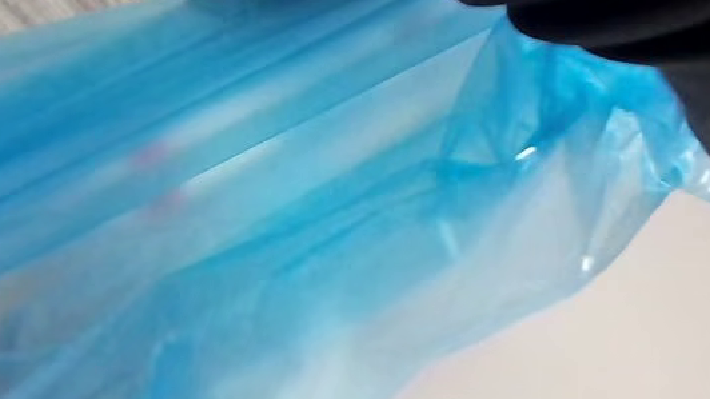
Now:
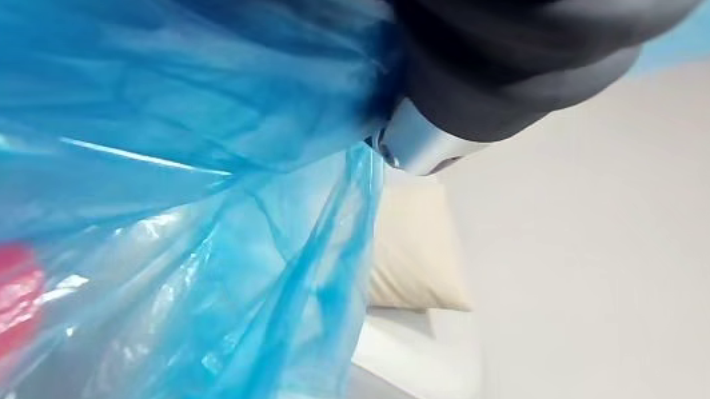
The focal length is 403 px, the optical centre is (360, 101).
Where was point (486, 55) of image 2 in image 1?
on the gripper
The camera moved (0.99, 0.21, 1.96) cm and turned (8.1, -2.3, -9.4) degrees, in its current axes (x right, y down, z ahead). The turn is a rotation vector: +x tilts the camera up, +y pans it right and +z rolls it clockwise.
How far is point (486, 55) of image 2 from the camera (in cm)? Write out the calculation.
Same point in image 1: it moves with the camera, so can't triangulate
Estimated depth ≈ 6.3 cm
